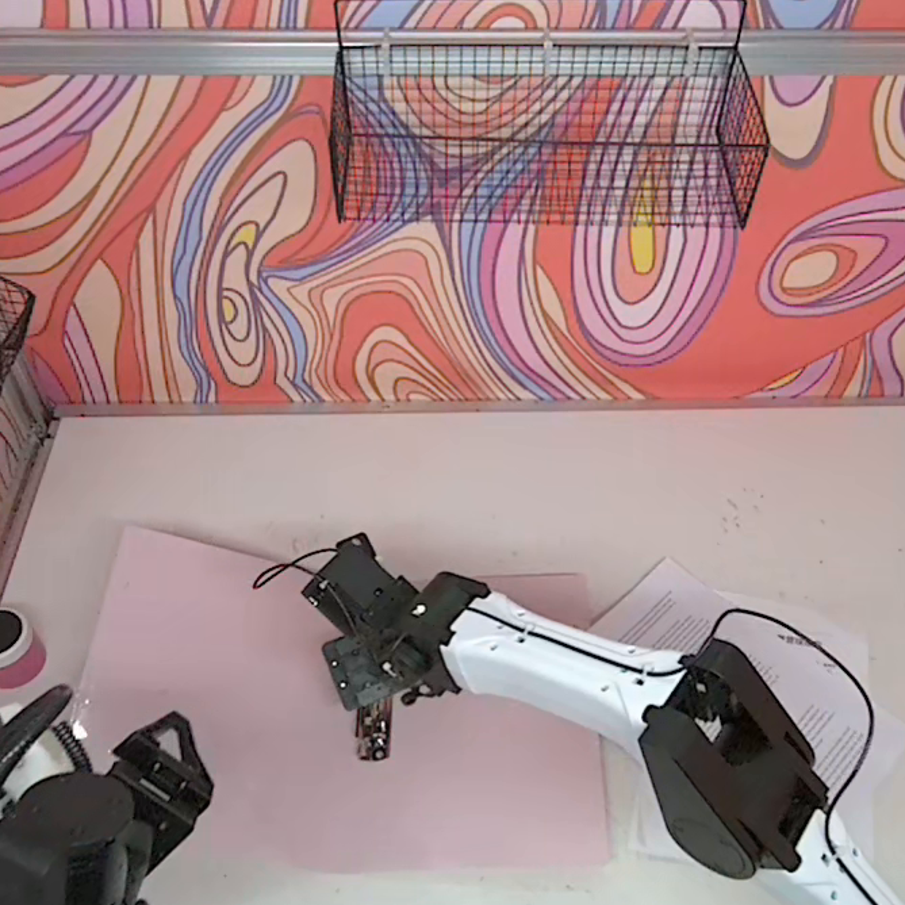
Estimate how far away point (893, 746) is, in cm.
94.4
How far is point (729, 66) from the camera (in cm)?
92.1
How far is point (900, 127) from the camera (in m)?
1.018
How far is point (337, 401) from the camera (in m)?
1.270
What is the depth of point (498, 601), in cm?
72.7
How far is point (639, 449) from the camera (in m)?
1.254
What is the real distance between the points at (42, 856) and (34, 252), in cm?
82.4
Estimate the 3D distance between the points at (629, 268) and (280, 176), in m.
0.403
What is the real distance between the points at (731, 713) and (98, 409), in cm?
93.0
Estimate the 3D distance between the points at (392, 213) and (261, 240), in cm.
15.0
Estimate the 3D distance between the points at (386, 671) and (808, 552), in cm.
56.4
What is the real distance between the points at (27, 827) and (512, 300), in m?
0.831
